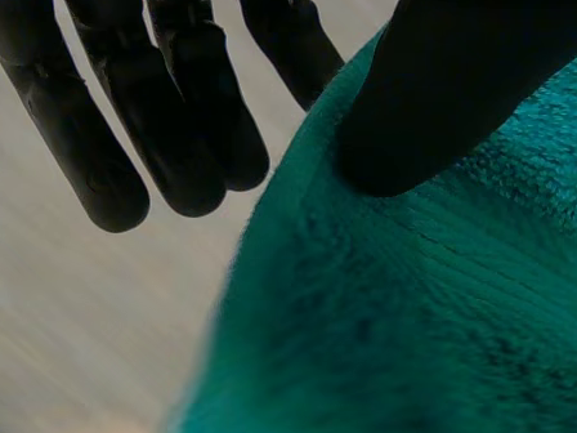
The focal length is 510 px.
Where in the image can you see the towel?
(455, 334)

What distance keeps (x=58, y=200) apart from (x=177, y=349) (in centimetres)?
22.8

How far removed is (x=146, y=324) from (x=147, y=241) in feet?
0.330

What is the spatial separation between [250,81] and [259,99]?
24 millimetres

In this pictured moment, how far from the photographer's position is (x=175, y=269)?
1.982 feet

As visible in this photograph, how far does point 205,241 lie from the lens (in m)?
0.612

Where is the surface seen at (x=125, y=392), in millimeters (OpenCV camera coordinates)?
(-198, 214, 598)

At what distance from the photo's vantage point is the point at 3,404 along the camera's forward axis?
21.87 inches

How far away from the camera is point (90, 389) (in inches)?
23.04

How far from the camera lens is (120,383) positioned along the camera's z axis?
0.595 m

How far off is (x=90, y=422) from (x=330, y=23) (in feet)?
1.865

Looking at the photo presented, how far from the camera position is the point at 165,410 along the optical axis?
615 millimetres

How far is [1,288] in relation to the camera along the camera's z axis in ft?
1.800

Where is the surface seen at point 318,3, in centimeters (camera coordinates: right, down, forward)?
(3.7, -26.3, 62.9)

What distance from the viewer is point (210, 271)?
2.020ft
